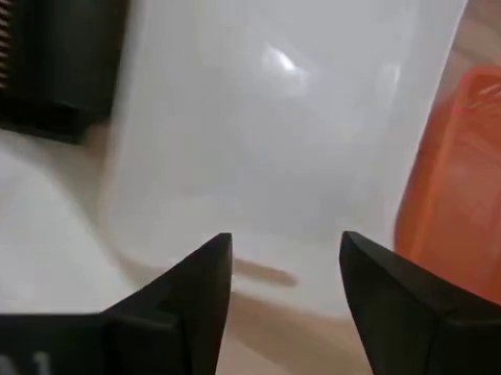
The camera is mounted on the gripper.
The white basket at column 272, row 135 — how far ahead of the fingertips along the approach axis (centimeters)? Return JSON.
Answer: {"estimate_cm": 12.8}
